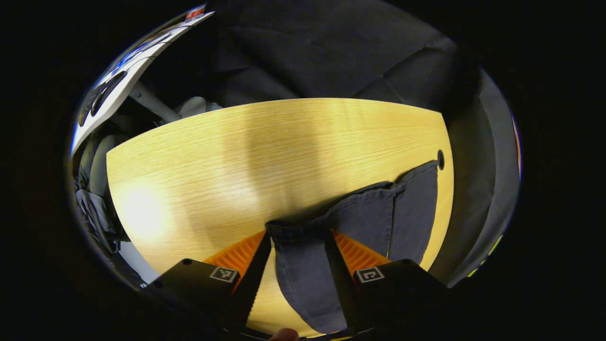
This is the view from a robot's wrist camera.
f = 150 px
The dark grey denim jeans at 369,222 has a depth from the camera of 161 millimeters.
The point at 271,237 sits 127 millimeters from the camera.
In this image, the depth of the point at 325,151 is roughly 146 millimeters.
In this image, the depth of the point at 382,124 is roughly 176 millimeters.
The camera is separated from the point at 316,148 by 143 millimeters.
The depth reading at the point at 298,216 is 138 millimeters.
